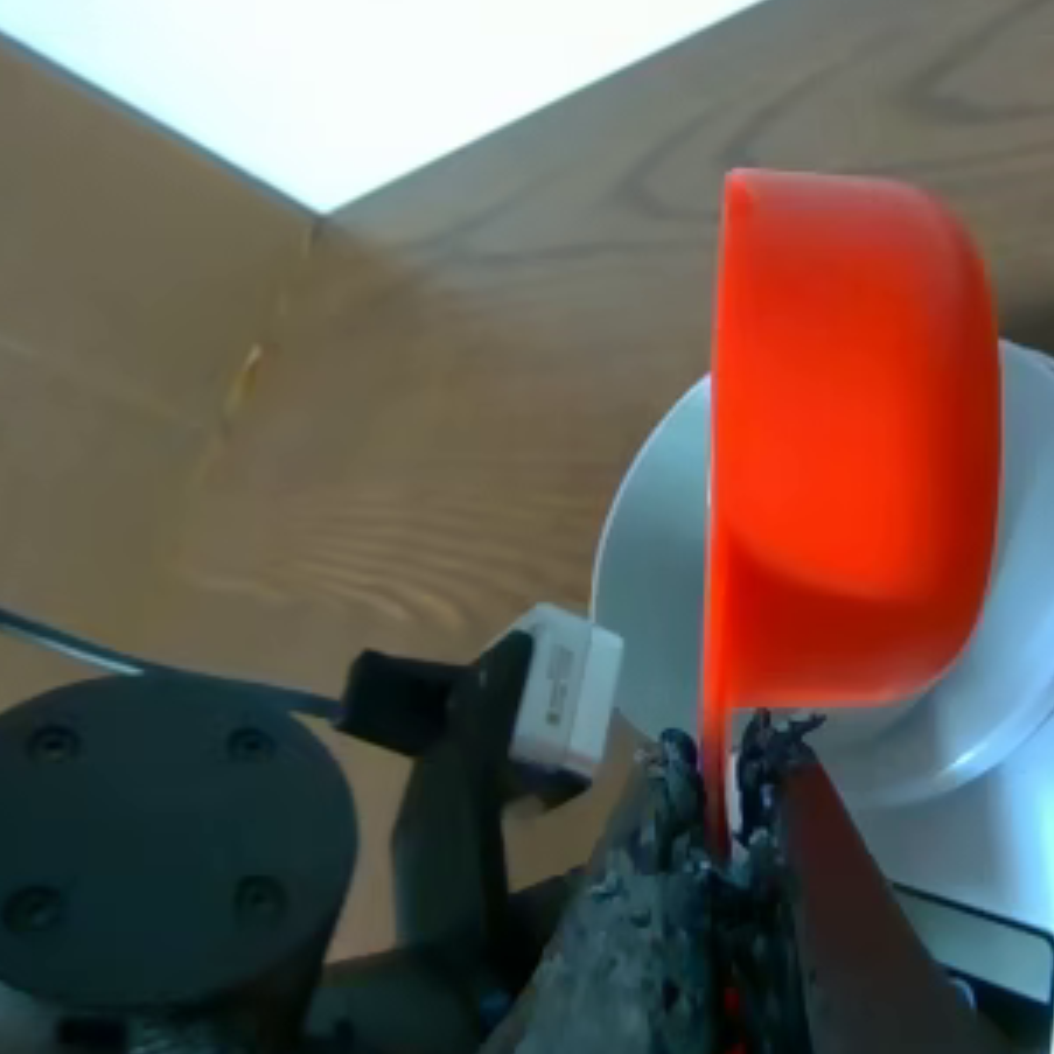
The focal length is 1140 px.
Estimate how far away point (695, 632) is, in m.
0.342
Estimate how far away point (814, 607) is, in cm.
9.0
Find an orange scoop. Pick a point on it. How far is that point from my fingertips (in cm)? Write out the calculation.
Where the fingertips would meet: pixel (690, 853), depth ~ 9.5 cm
Orange scoop: pixel (852, 442), depth ~ 9.2 cm
Forward = object depth - fingertip depth = 9.2 - 9.5 = -0.3 cm
Right of the fingertips ~ 1.3 cm
Down from the fingertips ~ -3.4 cm
Straight-line distance = sqrt(forward**2 + right**2 + down**2) = sqrt((-0.3)**2 + 1.3**2 + (-3.4)**2) = 3.7 cm
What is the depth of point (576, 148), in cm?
69.1
